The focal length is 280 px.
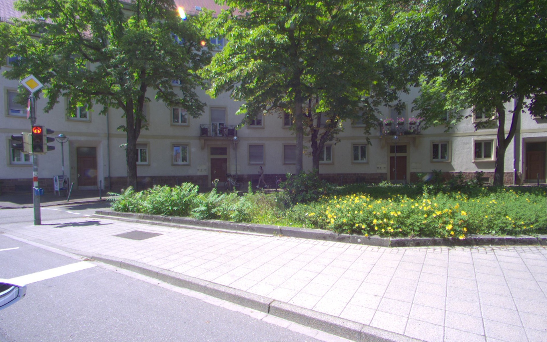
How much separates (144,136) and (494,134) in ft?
88.6

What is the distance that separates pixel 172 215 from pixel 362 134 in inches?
767

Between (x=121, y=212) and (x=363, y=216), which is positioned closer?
(x=363, y=216)

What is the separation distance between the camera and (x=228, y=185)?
20.7 metres

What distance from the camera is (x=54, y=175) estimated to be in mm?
19015

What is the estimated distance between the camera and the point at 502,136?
18020 mm

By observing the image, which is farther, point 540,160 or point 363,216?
point 540,160

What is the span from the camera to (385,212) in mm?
5138

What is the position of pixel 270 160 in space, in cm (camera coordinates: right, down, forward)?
(-27, -134, 2414)

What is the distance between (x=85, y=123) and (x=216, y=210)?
17699mm

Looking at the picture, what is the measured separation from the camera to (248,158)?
23876 millimetres

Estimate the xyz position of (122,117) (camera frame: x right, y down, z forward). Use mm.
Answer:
(-11276, -4191, 20908)

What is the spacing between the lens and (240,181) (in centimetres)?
2073

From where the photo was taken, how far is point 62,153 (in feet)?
63.1

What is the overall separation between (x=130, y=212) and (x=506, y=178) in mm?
25561

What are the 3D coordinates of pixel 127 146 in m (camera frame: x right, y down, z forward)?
(-11.02, -2.18, 21.05)

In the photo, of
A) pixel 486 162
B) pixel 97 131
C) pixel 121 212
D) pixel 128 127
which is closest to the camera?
pixel 121 212

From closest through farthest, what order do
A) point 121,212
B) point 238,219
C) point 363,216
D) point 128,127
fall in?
point 363,216 → point 238,219 → point 121,212 → point 128,127

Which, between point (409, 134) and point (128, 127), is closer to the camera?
point (128, 127)

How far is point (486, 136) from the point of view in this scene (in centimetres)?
2181

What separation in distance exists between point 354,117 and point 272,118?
15411 mm

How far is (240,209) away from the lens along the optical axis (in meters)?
7.40

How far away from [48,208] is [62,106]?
33.5 ft
